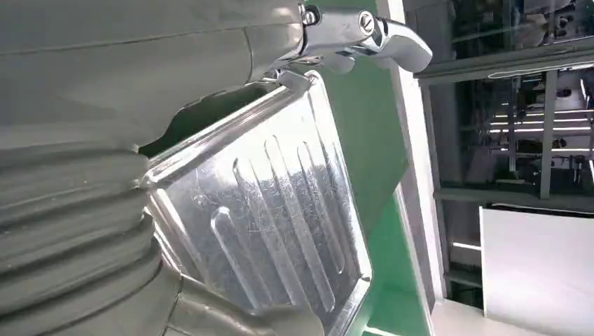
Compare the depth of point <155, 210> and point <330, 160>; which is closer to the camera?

point <155, 210>

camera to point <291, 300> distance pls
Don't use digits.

thirteen inches

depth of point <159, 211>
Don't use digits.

eight inches

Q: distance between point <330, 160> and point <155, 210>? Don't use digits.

eight inches

